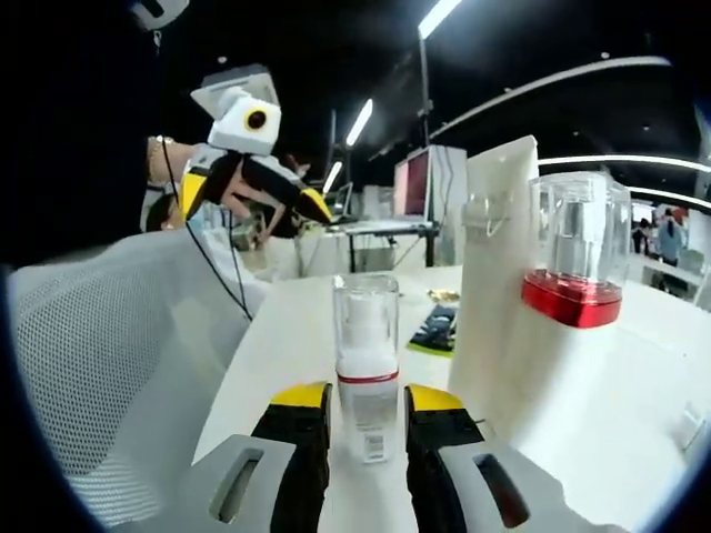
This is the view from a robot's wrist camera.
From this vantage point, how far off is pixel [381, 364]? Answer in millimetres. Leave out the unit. 94
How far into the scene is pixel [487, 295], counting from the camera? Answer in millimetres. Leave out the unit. 104
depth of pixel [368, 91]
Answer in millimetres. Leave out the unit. 2439
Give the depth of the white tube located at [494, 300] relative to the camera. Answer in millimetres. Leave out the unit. 98
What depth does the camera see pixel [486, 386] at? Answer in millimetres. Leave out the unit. 100
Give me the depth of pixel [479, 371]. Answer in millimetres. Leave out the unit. 107
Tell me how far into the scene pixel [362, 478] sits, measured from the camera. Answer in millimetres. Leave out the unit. 106
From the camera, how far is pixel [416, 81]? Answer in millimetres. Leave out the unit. 472
